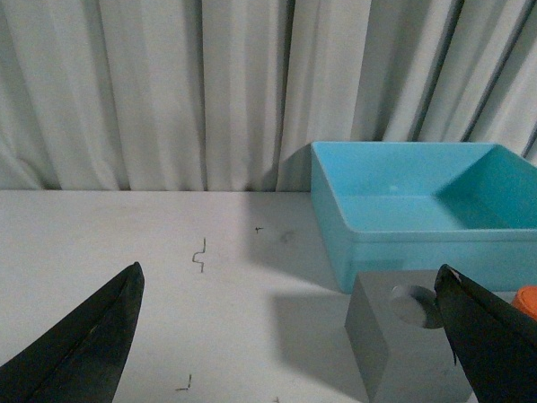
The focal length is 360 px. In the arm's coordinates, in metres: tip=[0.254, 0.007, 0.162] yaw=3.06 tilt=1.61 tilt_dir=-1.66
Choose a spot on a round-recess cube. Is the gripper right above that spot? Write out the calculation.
Round-recess cube: pixel (398, 349)
Where the gripper would land: below the image
Gap right in the image ≈ 0.116 m
Gap up in the image ≈ 0.111 m
Image right, in the arm's axes = (cos(yaw), sin(yaw)) = (cos(3.06), sin(3.06)) = (-0.997, 0.082)
Image up, in the arm's axes = (-sin(yaw), cos(yaw)) = (-0.082, -0.997)
Move = gap right × image right + gap up × image up = 0.116 × (-0.997, 0.082) + 0.111 × (-0.082, -0.997) = (-0.125, -0.101) m
New position = tip + move = (0.254, 0.007) + (-0.125, -0.101) = (0.129, -0.094) m
Distance to move = √((-0.125)² + (-0.101)²) = 0.161 m
Lined up (within 0.02 m)? 0.161 ≥ 0.02, so no
